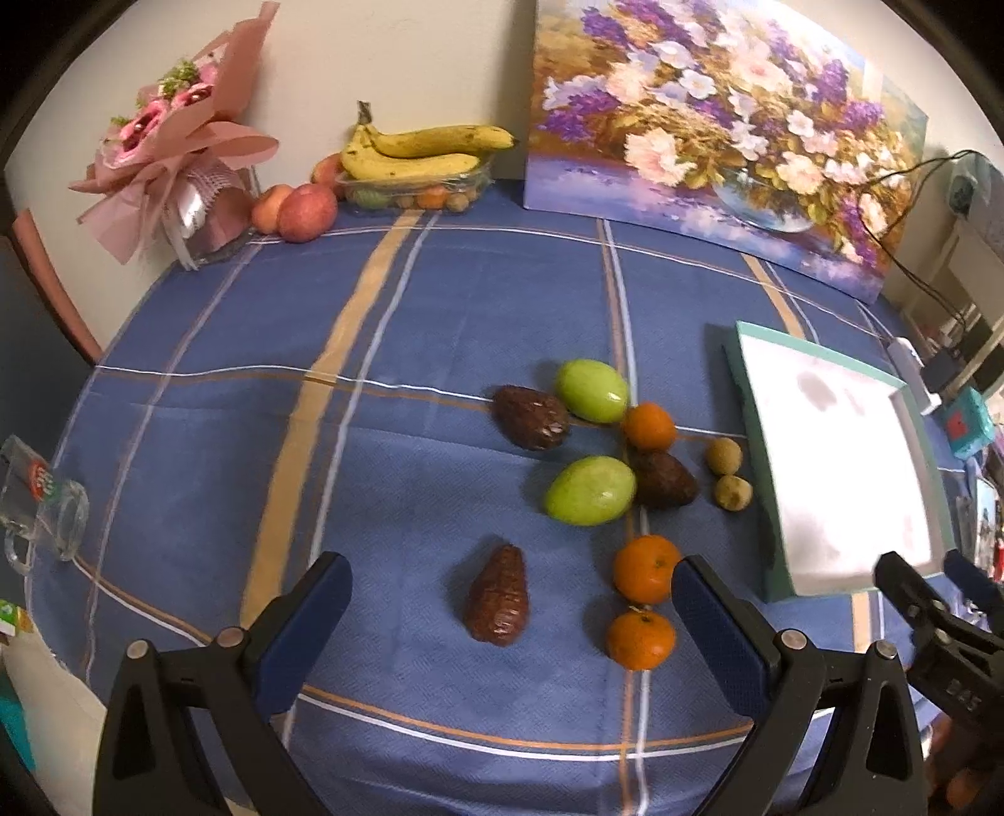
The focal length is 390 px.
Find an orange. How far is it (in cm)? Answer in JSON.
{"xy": [646, 562], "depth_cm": 18.4}
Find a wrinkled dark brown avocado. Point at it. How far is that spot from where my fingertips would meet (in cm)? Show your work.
Where the fingertips would meet: pixel (507, 542), depth: about 13.1 cm
Wrinkled dark brown avocado: pixel (496, 613), depth: about 17.2 cm
Ahead = object depth - fingertip depth = 17.2 - 13.1 = 4.1 cm
Right of the fingertips: about -0.5 cm
Down from the fingertips: about 4.8 cm
Straight-line distance = sqrt(ahead^2 + right^2 + down^2) = sqrt(4.1^2 + (-0.5)^2 + 4.8^2) = 6.3 cm
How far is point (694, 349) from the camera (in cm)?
29.7
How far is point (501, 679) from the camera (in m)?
0.177
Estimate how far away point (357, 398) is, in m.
0.259
